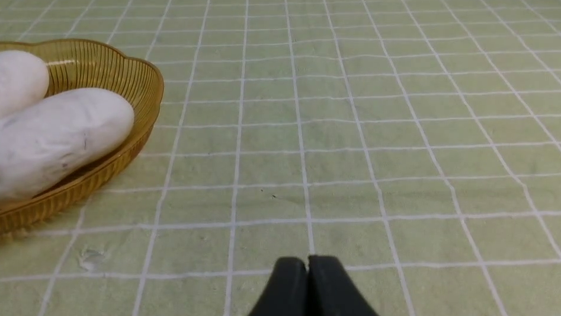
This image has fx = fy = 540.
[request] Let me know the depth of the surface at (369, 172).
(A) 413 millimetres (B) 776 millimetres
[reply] A
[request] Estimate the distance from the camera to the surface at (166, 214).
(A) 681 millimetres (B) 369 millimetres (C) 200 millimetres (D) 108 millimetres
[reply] B
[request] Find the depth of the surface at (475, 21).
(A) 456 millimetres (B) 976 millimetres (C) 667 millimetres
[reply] C
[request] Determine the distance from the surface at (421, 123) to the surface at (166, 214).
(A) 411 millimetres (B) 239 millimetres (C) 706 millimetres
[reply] B
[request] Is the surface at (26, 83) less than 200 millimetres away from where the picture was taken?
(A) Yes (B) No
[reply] B
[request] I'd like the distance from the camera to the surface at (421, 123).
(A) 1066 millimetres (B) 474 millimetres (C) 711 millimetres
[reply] B
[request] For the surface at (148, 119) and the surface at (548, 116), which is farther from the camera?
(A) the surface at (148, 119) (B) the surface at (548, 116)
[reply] B
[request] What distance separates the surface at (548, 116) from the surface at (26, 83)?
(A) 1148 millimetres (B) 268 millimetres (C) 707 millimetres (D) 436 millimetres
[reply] D
